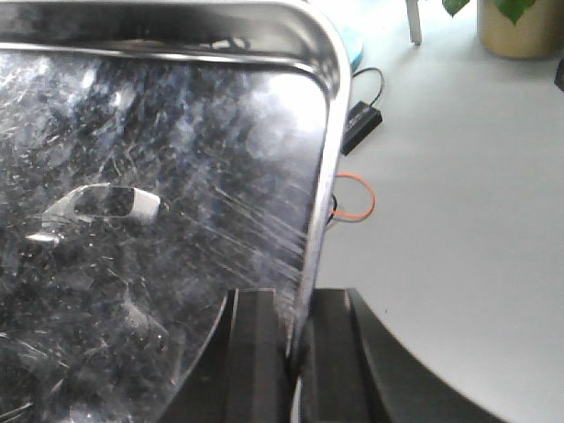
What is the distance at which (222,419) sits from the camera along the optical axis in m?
0.08

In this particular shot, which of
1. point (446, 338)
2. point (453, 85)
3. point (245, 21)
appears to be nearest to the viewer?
point (245, 21)

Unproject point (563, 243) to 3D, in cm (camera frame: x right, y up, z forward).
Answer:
(77.6, -8.8, 126.3)

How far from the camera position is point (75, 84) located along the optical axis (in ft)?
0.74

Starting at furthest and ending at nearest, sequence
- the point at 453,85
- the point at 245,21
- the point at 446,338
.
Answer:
the point at 453,85
the point at 446,338
the point at 245,21

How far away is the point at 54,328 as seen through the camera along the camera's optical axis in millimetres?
190

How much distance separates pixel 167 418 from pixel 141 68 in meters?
0.18

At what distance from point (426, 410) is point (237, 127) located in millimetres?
147

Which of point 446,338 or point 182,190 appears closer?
point 182,190

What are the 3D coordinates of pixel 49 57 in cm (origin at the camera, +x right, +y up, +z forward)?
(-12.0, 8.0, 23.5)

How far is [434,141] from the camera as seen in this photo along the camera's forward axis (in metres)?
1.30

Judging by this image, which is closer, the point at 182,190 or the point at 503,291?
the point at 182,190

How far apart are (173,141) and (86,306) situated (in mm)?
78

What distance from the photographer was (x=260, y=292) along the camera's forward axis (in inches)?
4.80

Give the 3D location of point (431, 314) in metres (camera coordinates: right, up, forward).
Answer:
(0.338, -0.232, 1.037)

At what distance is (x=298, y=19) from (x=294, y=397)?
13.9 cm

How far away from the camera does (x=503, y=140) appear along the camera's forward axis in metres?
1.42

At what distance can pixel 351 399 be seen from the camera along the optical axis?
9.0 centimetres

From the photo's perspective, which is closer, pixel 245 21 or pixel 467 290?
pixel 245 21

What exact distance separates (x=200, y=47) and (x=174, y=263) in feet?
0.33

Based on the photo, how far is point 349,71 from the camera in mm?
172

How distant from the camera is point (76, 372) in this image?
0.591 feet

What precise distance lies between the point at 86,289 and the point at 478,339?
115.4 cm
